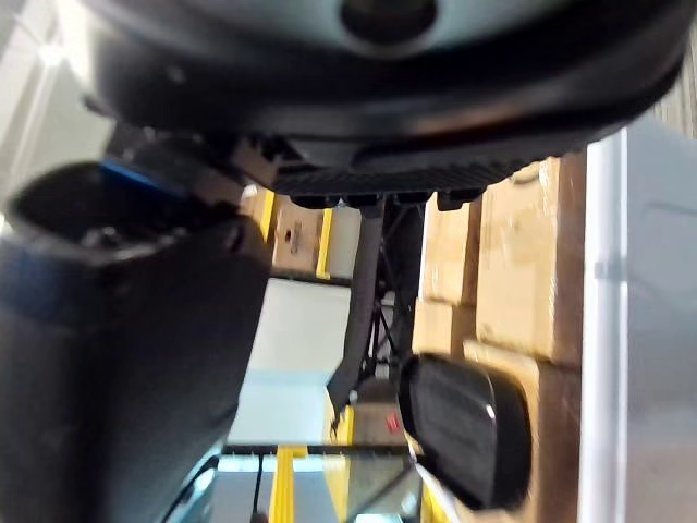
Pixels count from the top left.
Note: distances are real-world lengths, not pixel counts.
Straight-line distance, the point at x=622, y=491 to the point at x=90, y=490: 37 cm.
The depth of the point at x=1, y=239 is 4 cm.
The point at x=622, y=491 is at a depth of 27 cm.
The estimated depth of the point at x=486, y=414 from the camera is 36 cm.
In this photo, of the point at x=569, y=418 and the point at x=281, y=43, the one closer to the camera is the point at x=281, y=43.
